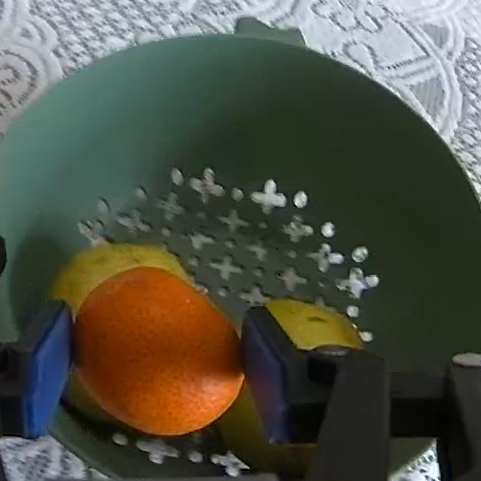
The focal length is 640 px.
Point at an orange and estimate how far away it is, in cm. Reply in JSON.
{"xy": [157, 353], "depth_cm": 13.3}
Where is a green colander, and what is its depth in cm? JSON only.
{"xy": [251, 154], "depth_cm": 31.7}
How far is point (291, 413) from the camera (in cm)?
9.5
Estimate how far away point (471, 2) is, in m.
0.453
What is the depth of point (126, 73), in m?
0.276
